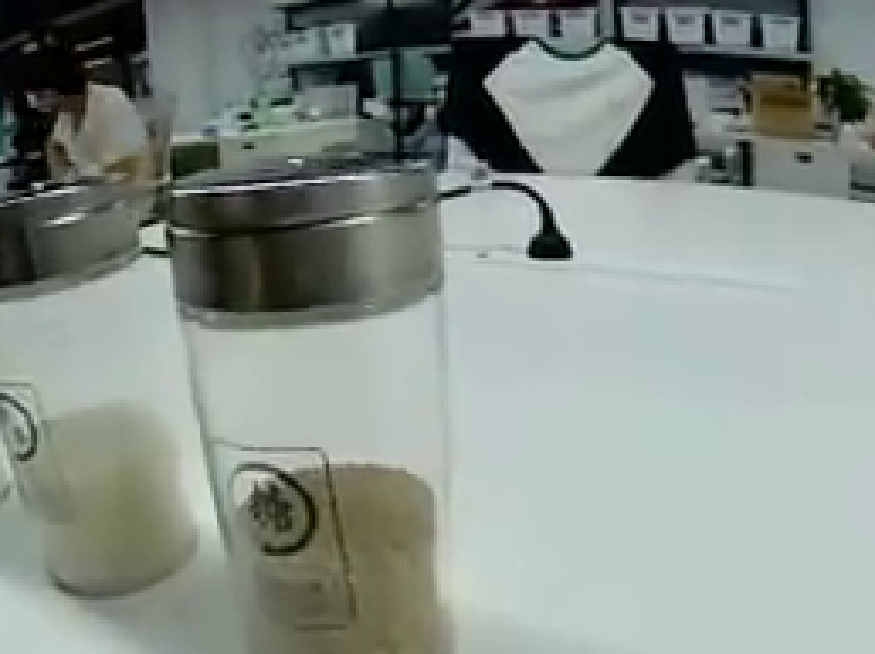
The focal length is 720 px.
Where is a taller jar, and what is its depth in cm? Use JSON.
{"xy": [306, 266], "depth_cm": 11.7}
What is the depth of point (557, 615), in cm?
18.6
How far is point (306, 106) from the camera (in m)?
4.67
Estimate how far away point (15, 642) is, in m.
0.19
